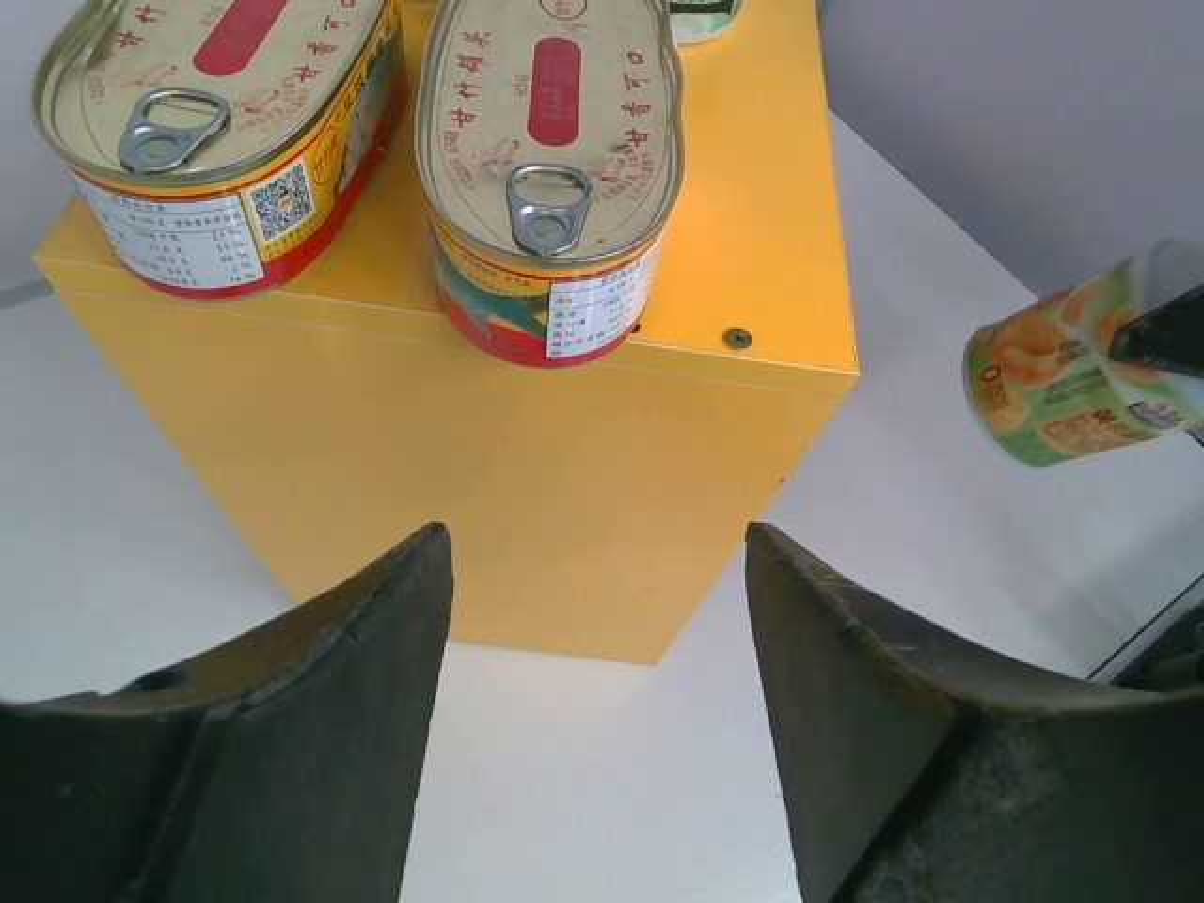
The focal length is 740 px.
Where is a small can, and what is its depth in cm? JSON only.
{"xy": [550, 151], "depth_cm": 19.1}
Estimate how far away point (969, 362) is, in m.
0.34
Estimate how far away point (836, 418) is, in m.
0.64
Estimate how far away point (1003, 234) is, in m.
0.80
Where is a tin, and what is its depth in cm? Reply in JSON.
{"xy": [1050, 399], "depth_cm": 30.8}
